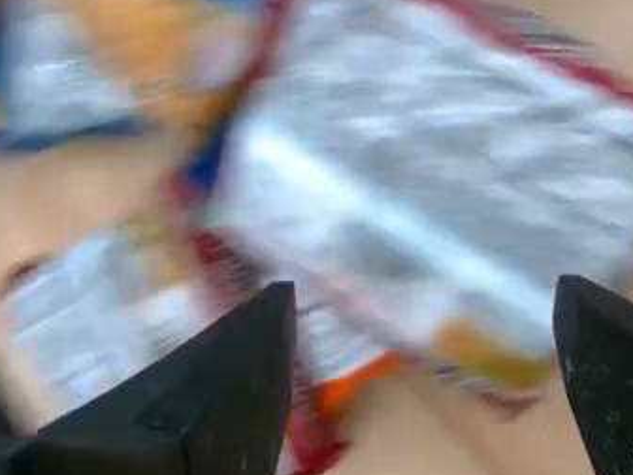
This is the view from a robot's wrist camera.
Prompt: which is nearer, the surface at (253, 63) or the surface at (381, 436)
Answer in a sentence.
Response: Between the surface at (253, 63) and the surface at (381, 436), the one closer to the camera is the surface at (253, 63).

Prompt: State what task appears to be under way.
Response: The gripper seems to be reaching for or sorting the packets lying on the surface.

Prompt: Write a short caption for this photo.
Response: A blurry view past two dark gripper fingers shows several shiny, colourful packets on a tan surface.

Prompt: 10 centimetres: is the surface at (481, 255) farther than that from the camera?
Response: yes

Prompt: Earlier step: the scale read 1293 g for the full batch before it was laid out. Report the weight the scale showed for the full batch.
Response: 1293 g

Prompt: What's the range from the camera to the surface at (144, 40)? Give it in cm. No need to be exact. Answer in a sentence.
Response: The surface at (144, 40) has a depth from the camera of 22 centimetres.

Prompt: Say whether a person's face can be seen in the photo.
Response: No, there is no face in view.

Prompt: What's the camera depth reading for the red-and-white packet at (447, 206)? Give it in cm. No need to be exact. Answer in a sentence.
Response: From where the picture was taken, the red-and-white packet at (447, 206) is about 19 centimetres away.

